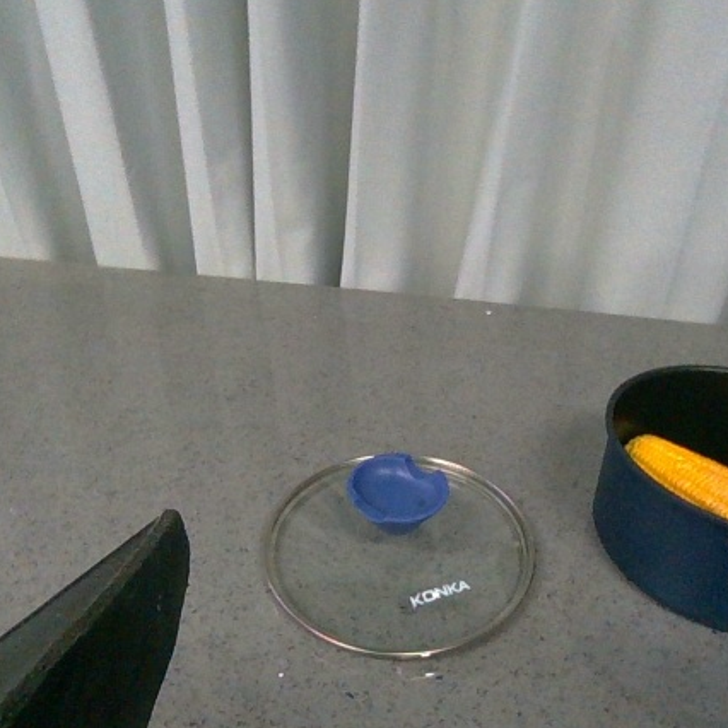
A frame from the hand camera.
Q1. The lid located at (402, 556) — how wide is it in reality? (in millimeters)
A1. roughly 118 mm

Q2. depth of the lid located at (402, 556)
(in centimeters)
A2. 42.4 cm, roughly.

